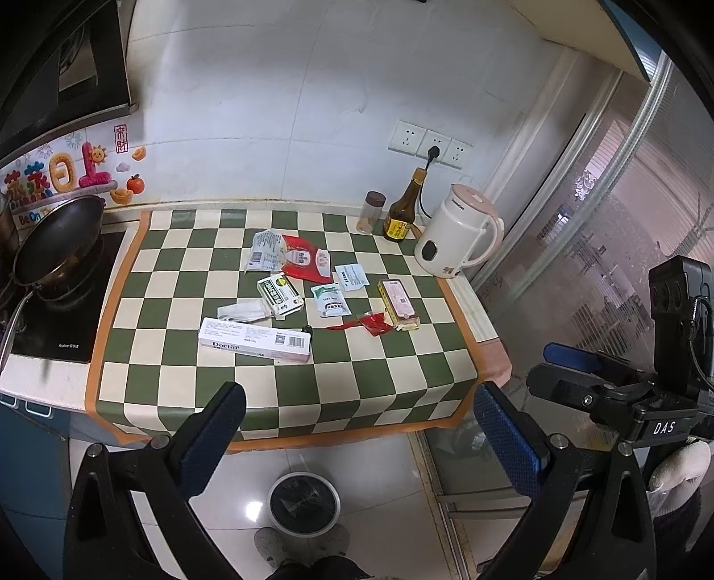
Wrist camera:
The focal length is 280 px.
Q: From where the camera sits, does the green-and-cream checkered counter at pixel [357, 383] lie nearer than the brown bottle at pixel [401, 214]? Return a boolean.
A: true
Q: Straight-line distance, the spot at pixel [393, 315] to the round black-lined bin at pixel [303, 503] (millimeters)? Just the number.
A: 871
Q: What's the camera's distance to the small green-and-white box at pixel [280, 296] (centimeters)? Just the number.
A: 56.9
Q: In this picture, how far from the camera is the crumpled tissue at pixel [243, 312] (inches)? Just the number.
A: 20.4
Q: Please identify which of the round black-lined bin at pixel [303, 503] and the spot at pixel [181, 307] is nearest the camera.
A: spot at pixel [181, 307]
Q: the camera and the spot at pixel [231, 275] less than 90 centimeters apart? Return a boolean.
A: true
